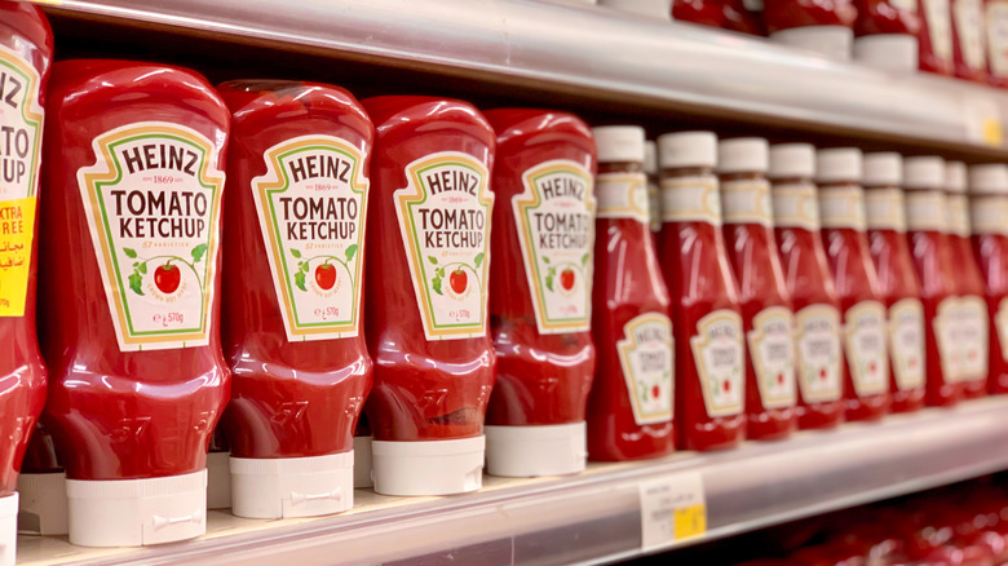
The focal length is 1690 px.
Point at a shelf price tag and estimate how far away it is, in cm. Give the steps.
Pixel: (672, 509)
Opposite edges: (648, 551), (694, 472)
Apparent span = sqrt((694 - 648)^2 + (551 - 472)^2) = 91 px
Real span: about 4.8 cm
Depth = focal length * real span / apparent span = 1690 * 4.8 / 91 = 89.1 cm
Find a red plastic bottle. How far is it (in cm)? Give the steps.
Pixel: (132, 293)
Opposite edges: (132, 65), (136, 542)
Apparent span = sqrt((136 - 132)^2 + (542 - 65)^2) = 477 px
Real span: about 19.3 cm
Depth = focal length * real span / apparent span = 1690 * 19.3 / 477 = 68.4 cm
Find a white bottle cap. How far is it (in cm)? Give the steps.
Pixel: (136, 511)
Opposite edges: (67, 516), (206, 504)
Apparent span = sqrt((206 - 67)^2 + (516 - 504)^2) = 140 px
Real span: about 5.6 cm
Depth = focal length * real span / apparent span = 1690 * 5.6 / 140 = 67.6 cm
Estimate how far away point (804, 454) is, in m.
0.979
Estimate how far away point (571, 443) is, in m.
0.858
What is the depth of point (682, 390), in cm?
95.2
